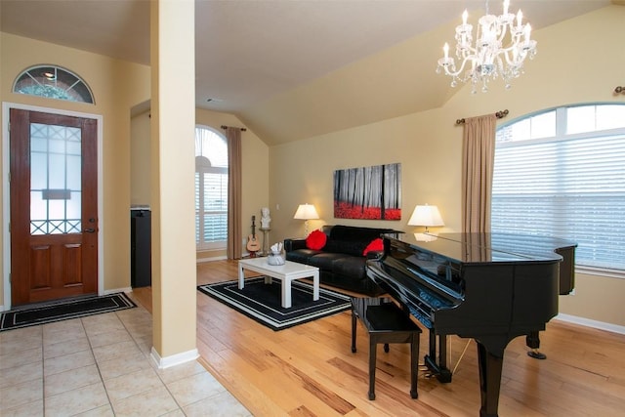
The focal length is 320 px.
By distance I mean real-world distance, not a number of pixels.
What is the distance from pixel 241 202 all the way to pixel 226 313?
13.0ft

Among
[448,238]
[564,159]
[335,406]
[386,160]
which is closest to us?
[335,406]

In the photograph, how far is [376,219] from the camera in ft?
18.1

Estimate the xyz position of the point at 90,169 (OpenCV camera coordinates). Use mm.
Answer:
(-2926, -514, 4254)

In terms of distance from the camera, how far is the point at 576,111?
3.52 m

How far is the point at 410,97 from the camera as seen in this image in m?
4.68

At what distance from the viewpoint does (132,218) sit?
4.92 m

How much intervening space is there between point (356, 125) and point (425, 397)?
458 centimetres

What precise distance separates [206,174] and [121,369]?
5041 millimetres

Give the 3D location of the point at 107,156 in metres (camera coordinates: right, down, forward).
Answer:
(-2.78, -0.70, 4.39)

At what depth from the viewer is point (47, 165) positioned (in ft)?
13.1

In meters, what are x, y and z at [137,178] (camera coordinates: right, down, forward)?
(-3.12, -0.54, 5.75)

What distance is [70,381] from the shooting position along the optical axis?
7.54 feet

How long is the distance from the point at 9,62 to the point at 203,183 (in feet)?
11.9

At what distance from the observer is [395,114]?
5.13 metres

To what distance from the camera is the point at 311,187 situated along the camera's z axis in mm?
6852

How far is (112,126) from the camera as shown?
14.5 ft

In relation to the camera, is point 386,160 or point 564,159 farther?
point 386,160

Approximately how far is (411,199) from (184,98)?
3.61 metres

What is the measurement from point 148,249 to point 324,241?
2875 millimetres

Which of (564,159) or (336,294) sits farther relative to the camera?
(336,294)

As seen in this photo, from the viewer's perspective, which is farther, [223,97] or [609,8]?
[223,97]

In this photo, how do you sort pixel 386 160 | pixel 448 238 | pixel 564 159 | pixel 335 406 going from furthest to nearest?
pixel 386 160 > pixel 564 159 > pixel 448 238 > pixel 335 406
